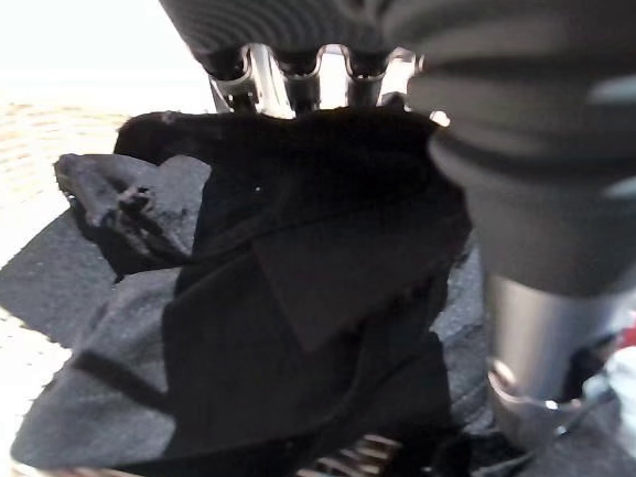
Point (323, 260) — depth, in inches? Its depth is about 4.7 in.
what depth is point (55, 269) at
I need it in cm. Estimated at 12.9 cm.
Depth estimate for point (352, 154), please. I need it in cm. Point (352, 154) sits about 13.3 cm away.
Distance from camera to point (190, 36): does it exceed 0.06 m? Yes.
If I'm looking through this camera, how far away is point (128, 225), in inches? Approximately 5.2 in.
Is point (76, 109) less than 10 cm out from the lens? No.
